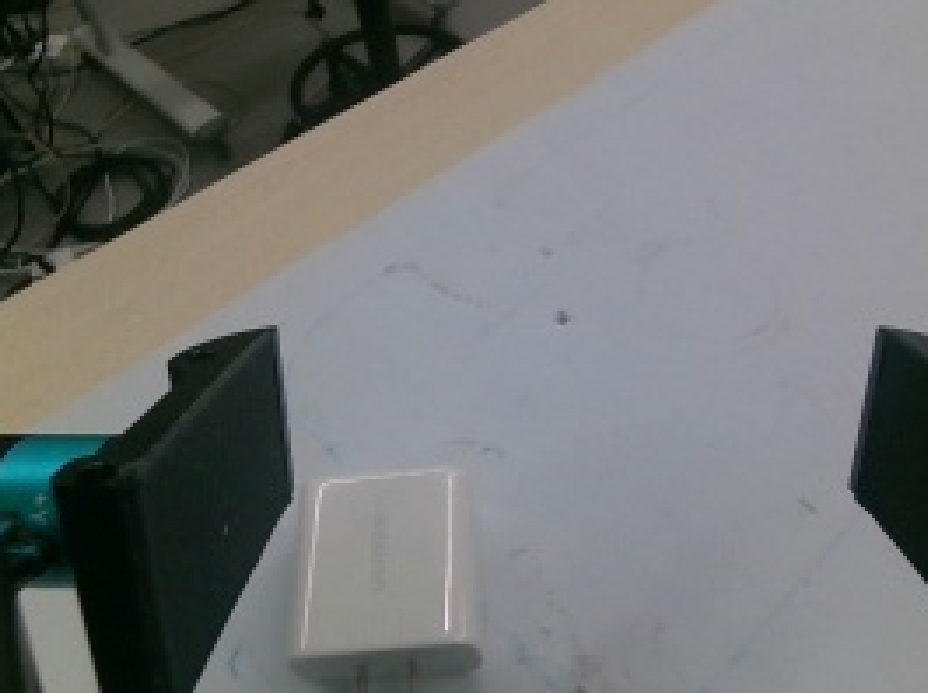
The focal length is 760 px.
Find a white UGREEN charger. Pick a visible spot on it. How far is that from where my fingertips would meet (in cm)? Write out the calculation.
Where the fingertips would meet: at (569, 414), depth ≈ 11.4 cm
White UGREEN charger: at (386, 593), depth ≈ 19.0 cm
Ahead = object depth − fingertip depth = 19.0 − 11.4 = 7.6 cm
Right of the fingertips ≈ -3.9 cm
Down from the fingertips ≈ 5.0 cm
Total distance = √(ahead² + right² + down²) = √(7.6² + (-3.9)² + 5.0²) = 9.9 cm
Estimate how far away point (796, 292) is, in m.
0.273
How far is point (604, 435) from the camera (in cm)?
24.1
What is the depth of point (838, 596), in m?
0.207
